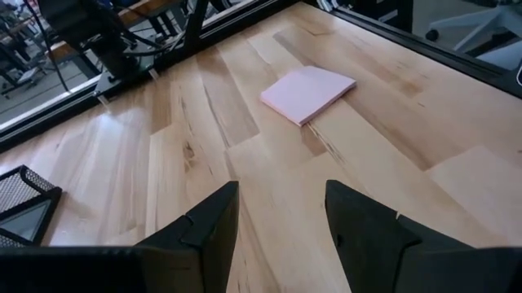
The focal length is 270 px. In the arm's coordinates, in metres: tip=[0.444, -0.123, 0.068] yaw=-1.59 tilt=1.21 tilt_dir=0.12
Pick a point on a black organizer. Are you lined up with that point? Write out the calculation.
Black organizer: at (29, 195)
Spot straight below the gripper: (328, 275)
Error right in the picture ≈ -0.342 m
Error up in the picture ≈ 0.132 m
Picture right, in the arm's axes = (cos(yaw), sin(yaw)) = (cos(-1.59), sin(-1.59)) = (-0.019, -1.000)
Picture up, in the arm's axes = (-sin(yaw), cos(yaw)) = (1.000, -0.019)
Move = error right × picture right + error up × picture up = -0.342 × (-0.019, -1.000) + 0.132 × (1.000, -0.019) = (0.138, 0.339) m
New position = tip + move = (0.444, -0.123) + (0.138, 0.339) = (0.582, 0.216) m
Distance to move = √(0.138² + 0.339²) = 0.366 m
Lined up (within 0.02 m)? 0.366 ≥ 0.02, so no
